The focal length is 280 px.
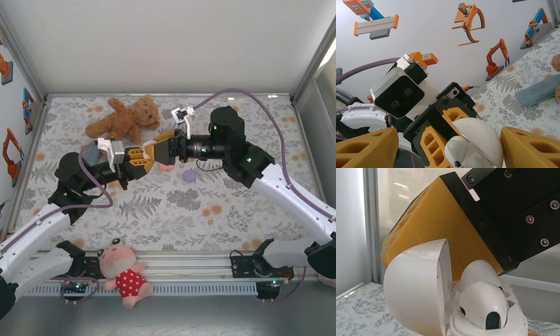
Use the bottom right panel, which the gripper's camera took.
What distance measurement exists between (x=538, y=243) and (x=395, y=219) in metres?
0.830

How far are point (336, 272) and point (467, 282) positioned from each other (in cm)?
86.7

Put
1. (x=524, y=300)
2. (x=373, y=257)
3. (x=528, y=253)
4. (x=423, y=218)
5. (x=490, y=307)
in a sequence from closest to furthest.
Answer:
(x=490, y=307) < (x=423, y=218) < (x=528, y=253) < (x=524, y=300) < (x=373, y=257)

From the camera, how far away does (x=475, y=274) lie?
0.254 feet

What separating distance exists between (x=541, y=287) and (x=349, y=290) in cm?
58.4

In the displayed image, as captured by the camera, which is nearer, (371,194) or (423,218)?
(423,218)

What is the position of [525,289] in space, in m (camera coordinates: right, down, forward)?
(0.239, 0.116, 0.836)

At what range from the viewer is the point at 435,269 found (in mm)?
73

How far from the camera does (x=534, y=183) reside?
5.36 inches

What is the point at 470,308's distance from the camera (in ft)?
0.229

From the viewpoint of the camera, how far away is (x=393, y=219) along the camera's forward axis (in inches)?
37.16

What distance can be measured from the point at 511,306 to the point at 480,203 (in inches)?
3.56

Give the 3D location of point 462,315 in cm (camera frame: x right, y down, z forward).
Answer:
(0.4, 1.6, 7.2)

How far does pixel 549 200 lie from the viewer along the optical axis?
0.440ft

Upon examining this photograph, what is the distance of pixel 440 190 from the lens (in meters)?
0.133

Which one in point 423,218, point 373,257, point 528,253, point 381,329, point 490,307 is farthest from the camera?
point 373,257

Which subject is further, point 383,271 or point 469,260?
point 383,271

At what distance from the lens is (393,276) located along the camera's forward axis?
7.5 centimetres

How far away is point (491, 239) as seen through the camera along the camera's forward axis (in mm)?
145

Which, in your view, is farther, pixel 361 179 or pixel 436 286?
pixel 361 179

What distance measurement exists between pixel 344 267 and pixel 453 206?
2.740 feet

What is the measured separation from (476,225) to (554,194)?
4.2 centimetres

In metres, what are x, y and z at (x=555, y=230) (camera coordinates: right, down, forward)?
(0.056, -0.011, 0.138)
